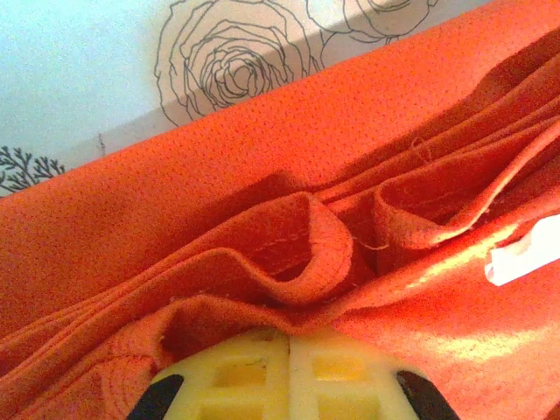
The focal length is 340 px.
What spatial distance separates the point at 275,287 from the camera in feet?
0.236

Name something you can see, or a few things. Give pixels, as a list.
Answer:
- small white label (524, 254)

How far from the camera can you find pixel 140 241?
77 mm

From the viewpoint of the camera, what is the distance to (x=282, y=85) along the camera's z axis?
0.262 feet

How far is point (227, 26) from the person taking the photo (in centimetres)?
7.4

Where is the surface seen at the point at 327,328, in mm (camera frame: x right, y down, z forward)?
(11, 28, 80)

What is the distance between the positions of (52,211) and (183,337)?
0.040 metres

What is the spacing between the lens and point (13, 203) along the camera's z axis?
0.231 ft

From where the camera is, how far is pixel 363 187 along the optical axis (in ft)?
0.259

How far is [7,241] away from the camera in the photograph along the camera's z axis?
72mm

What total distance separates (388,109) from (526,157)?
31 mm

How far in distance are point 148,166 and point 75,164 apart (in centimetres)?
1.8

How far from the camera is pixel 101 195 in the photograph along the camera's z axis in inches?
2.86

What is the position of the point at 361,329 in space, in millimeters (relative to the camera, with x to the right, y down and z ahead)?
(19, 28, 81)

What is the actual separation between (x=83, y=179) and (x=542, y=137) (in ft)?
0.322
